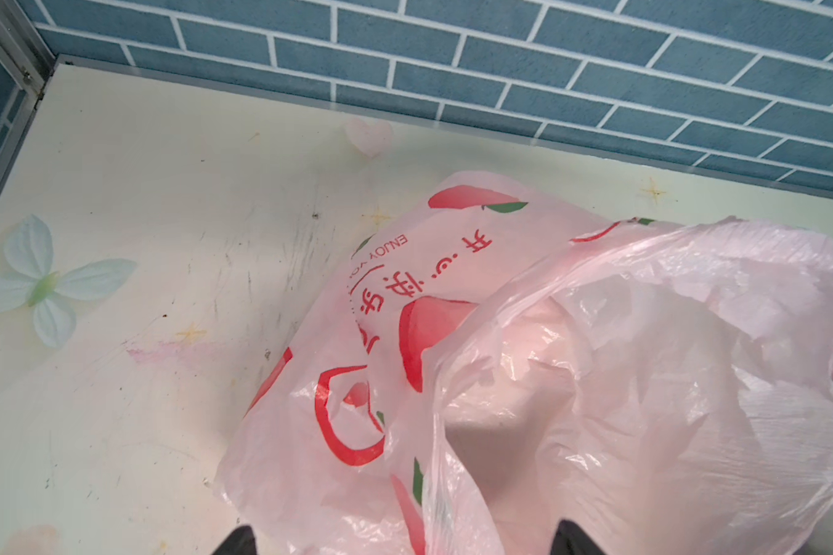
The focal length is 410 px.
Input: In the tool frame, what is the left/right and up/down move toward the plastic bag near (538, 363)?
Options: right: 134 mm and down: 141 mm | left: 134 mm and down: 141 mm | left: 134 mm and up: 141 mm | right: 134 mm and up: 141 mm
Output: right: 134 mm and down: 141 mm
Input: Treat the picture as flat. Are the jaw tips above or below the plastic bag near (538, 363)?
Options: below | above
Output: below
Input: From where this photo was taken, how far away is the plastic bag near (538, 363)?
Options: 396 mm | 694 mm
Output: 396 mm
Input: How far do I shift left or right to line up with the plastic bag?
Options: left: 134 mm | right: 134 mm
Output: right: 134 mm
